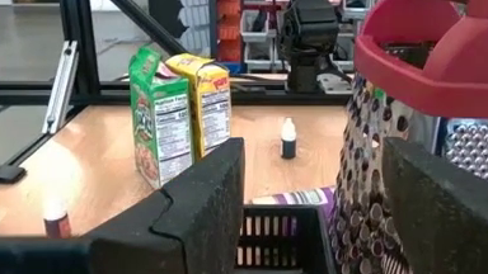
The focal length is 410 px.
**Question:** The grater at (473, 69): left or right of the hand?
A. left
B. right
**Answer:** B

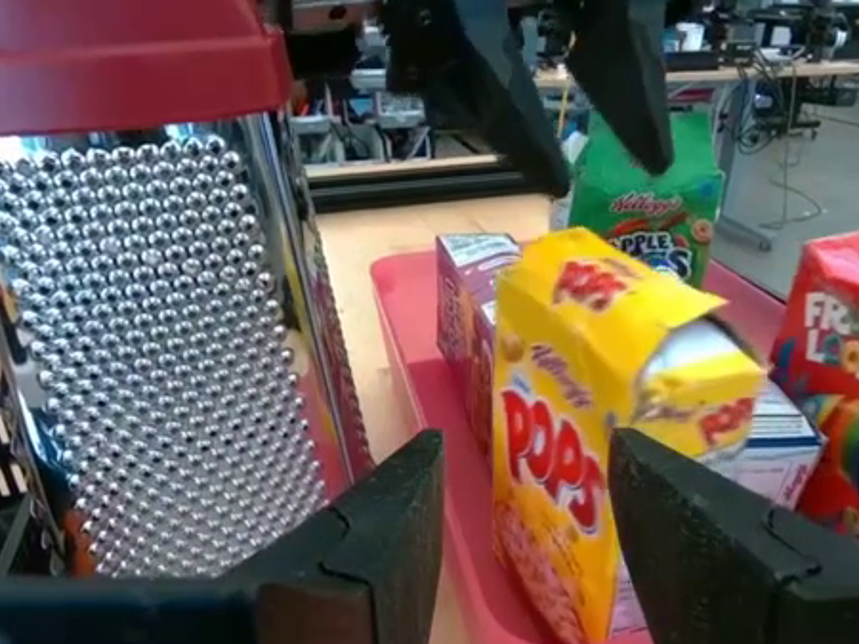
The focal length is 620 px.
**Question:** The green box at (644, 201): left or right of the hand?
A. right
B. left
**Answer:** A

